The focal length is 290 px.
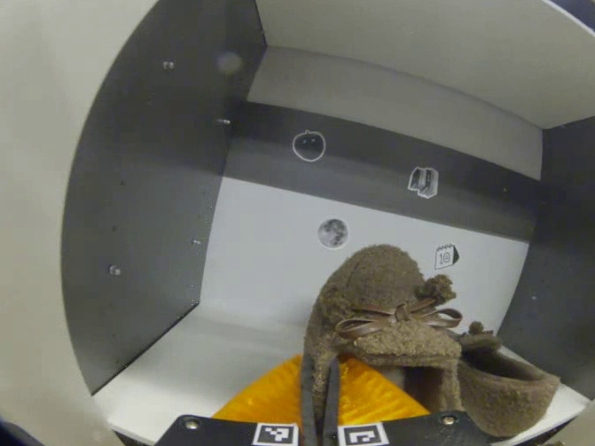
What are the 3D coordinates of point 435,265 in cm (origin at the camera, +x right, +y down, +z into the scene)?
(24.7, 9.0, 46.2)

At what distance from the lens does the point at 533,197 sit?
454 mm

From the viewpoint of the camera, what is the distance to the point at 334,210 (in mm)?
436

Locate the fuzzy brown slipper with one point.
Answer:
(384,311)

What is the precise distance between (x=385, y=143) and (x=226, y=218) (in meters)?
0.28

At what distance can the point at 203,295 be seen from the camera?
1.463 feet

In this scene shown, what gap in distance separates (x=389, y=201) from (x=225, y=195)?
10.23 inches

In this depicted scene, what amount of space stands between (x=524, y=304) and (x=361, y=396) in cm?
56.0

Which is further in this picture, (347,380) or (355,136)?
(355,136)

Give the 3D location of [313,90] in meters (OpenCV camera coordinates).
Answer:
(0.023, -0.236, 0.402)

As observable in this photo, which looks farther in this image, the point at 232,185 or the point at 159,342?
the point at 232,185

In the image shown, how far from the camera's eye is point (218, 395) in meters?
0.24

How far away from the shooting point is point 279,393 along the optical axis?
9.7 centimetres

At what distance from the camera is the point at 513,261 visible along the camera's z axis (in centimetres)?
47.7

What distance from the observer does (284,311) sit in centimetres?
45.6

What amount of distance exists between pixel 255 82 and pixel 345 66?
15.0 cm

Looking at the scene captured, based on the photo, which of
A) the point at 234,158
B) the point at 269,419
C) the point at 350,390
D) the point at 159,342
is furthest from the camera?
the point at 234,158

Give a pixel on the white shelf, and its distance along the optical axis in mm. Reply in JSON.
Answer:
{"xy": [205, 357], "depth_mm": 310}

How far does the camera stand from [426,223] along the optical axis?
0.45 meters
